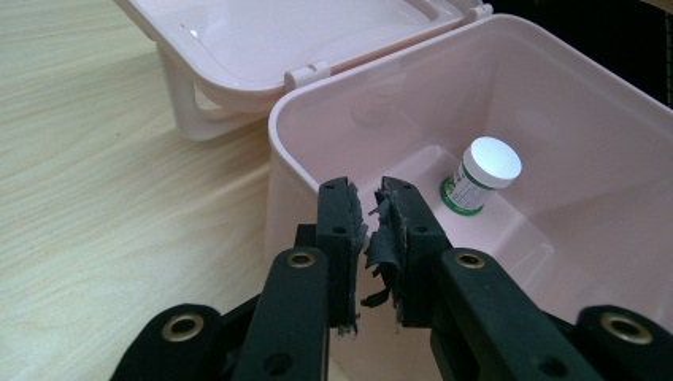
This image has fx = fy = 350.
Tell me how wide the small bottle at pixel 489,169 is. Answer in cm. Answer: 3.4 centimetres or so.
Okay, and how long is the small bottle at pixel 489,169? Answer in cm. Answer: Around 6.5 centimetres long.
